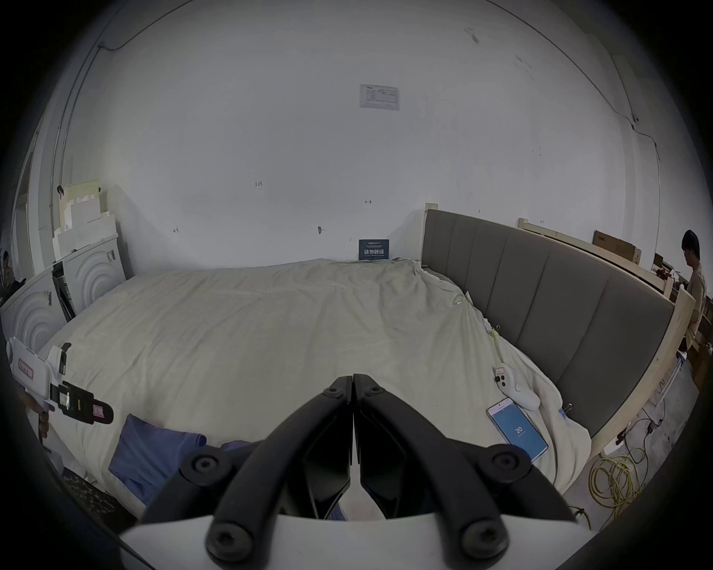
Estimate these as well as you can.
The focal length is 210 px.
The point at x=278, y=225 or the point at x=420, y=404, farther from camera? Reply in plain English.
Of the point at x=278, y=225 and the point at x=420, y=404, the one sitting further away is the point at x=278, y=225.
Straight-line distance, the point at x=542, y=280 to the point at x=464, y=385? Use millimeters. Reply in plain English.
The point at x=542, y=280 and the point at x=464, y=385 are 298 mm apart.
Give the depth of the point at x=542, y=280 relative to the camera. Use millimeters. Reply in plain English.
The camera sees the point at x=542, y=280 at a depth of 360 mm.
Of the point at x=432, y=296 and the point at x=464, y=385, which one is farther from the camera? Reply in plain English.
Comparing the point at x=464, y=385 with the point at x=432, y=296, the object at greater depth is the point at x=432, y=296.
The point at x=477, y=437 is how far from the camera? Use millimeters. Reply in plain English.
The distance from the camera to the point at x=477, y=437 is 267 mm.
Tell me how far into the scene the point at x=328, y=193 sits, measured from the camera. Use millimeters. Reply in plain English.
Measured from the camera, the point at x=328, y=193 is 1070 mm away.
